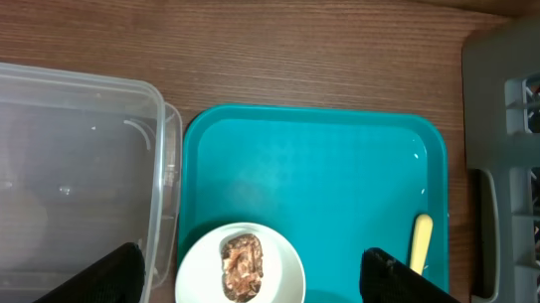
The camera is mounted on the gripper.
how far is the teal tray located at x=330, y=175 in front of gripper along the direction its pointing
Use mm.
242 mm
how far is the grey dish rack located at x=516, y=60 in front of gripper along the direction its pointing
Use mm.
277 mm
how much do we translate the arm in the plane normal to the approach direction to target the grey dish rack
Use mm.
right: 281 mm, up: 4 mm
In which lateral direction, left or right, does the teal tray sit relative to the gripper?
right
